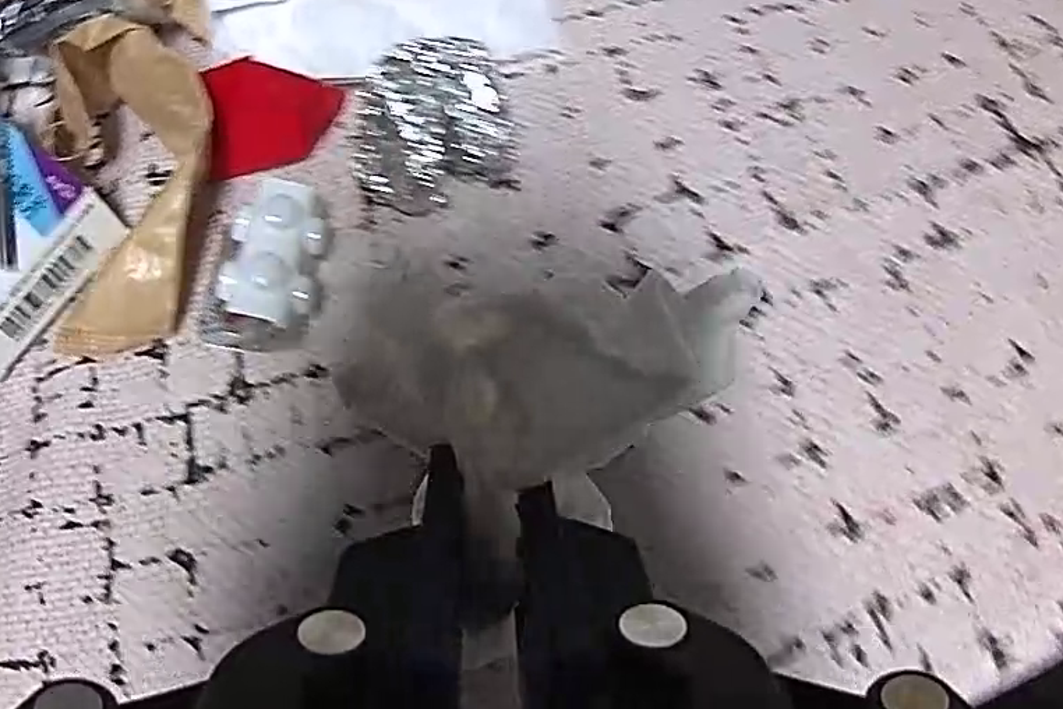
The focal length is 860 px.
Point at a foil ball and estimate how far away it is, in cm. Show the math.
Position in the image: (437, 126)
Edge pixels: (418, 39), (442, 208)
Size in pixels = sqrt((442 - 418)^2 + (208 - 39)^2) = 171 px
Physical size: about 4.9 cm
Depth = focal length * physical size / size in pixels = 860 * 4.9 / 171 = 24.6 cm
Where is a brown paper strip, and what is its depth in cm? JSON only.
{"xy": [163, 246], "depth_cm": 21.9}
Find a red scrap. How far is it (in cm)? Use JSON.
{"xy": [269, 119], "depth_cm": 25.0}
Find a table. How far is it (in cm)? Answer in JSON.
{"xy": [967, 154], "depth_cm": 23.0}
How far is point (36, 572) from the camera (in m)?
0.194
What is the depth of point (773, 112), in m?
0.248
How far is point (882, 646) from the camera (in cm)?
16.2
